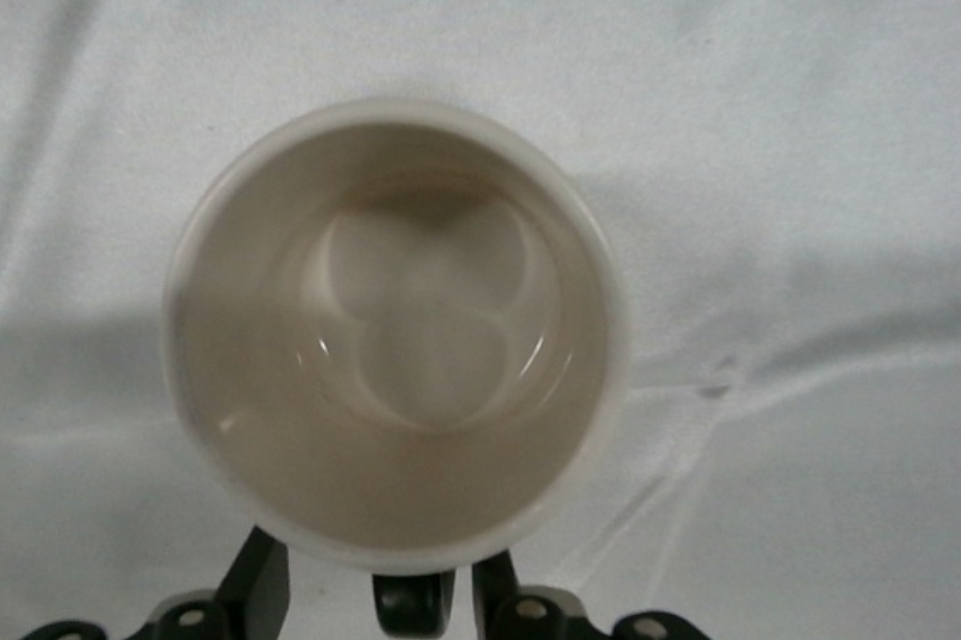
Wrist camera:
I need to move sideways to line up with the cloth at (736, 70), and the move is 10.8 centimeters to the right.
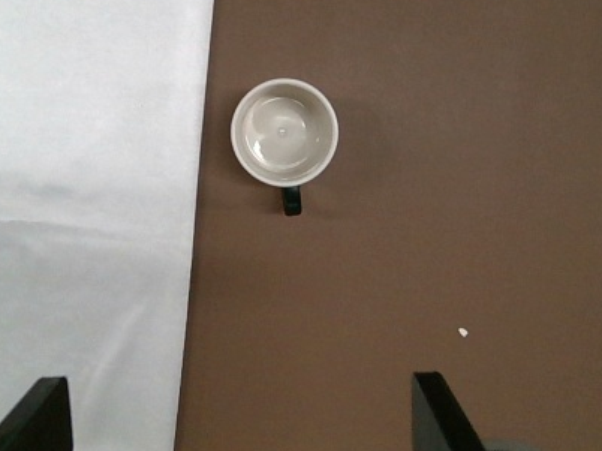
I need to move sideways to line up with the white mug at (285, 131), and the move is 2.0 centimeters to the right.
